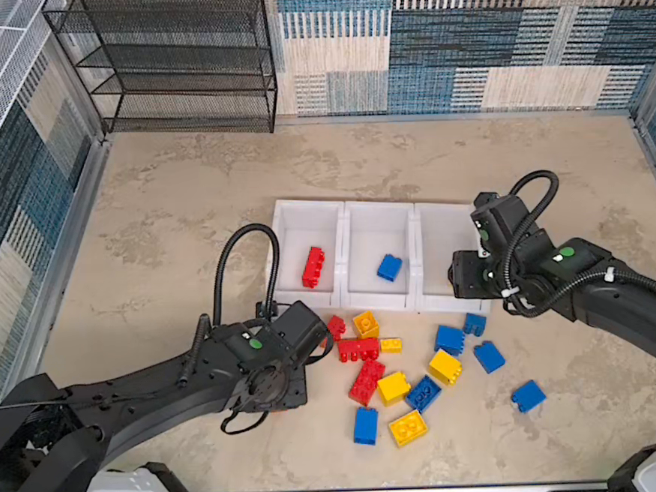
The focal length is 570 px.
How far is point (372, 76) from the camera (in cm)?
118.8
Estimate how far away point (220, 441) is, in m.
0.83
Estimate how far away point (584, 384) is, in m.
0.87
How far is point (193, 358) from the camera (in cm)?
55.6
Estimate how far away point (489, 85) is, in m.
1.22
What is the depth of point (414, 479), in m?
0.79
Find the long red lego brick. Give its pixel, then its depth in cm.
(315, 256), 99.3 cm
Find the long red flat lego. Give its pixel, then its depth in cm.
(352, 349), 87.8 cm
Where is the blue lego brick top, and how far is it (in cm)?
(474, 325), 90.7 cm
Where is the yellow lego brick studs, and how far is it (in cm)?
(367, 327), 89.4 cm
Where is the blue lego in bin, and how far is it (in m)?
(390, 267), 0.996 m
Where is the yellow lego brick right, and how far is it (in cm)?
(444, 365), 86.6 cm
